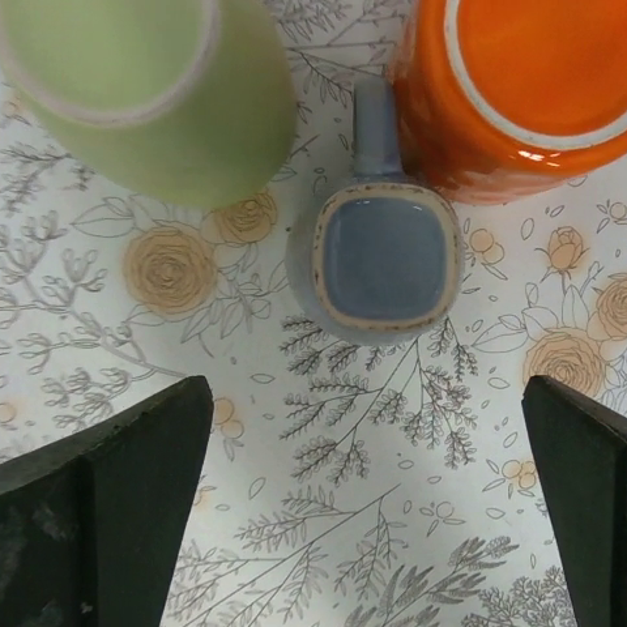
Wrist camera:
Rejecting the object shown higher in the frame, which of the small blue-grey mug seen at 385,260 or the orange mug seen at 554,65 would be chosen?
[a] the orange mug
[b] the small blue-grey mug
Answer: b
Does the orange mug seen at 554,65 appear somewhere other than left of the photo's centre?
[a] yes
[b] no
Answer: a
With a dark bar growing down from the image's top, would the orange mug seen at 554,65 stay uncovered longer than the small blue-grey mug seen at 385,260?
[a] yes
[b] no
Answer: b
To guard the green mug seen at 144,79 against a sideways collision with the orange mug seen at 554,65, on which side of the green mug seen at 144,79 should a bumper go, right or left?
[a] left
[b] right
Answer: b
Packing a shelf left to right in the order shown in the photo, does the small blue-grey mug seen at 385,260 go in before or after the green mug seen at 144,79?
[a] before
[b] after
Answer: b
